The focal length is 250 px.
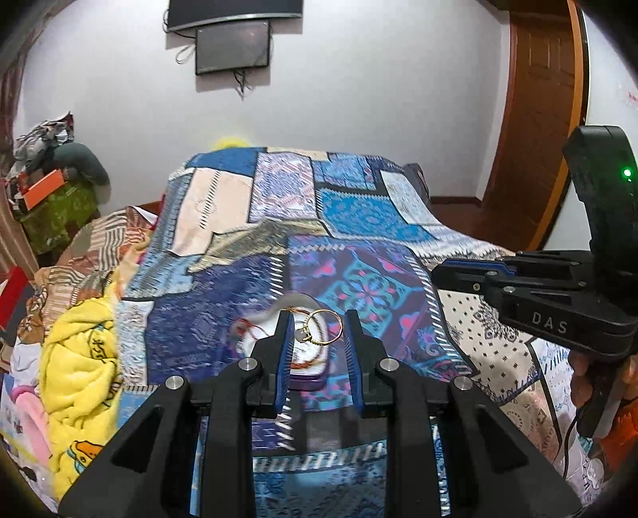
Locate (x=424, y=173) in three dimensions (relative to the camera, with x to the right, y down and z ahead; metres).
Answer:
(0.805, -0.644, 1.701)

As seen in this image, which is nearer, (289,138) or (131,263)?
(131,263)

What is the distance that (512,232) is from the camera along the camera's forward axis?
1568 millimetres

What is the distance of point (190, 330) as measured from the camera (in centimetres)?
24.6

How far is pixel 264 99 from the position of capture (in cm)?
113.7

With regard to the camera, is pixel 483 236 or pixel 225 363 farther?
pixel 483 236

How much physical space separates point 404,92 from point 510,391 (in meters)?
1.66

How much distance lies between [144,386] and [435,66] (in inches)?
79.30

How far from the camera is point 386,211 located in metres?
0.64

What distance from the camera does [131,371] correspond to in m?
0.23

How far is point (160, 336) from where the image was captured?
25.1 centimetres

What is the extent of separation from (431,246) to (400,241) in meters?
0.06

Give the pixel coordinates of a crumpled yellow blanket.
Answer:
(80, 358)

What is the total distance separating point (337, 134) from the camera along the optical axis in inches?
54.09

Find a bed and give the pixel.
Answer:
(358,223)

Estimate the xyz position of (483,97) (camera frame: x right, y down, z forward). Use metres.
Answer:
(1.333, -1.297, 1.344)

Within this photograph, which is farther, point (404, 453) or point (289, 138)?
point (289, 138)

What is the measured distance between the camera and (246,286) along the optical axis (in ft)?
0.96

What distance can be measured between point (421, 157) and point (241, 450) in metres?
1.91
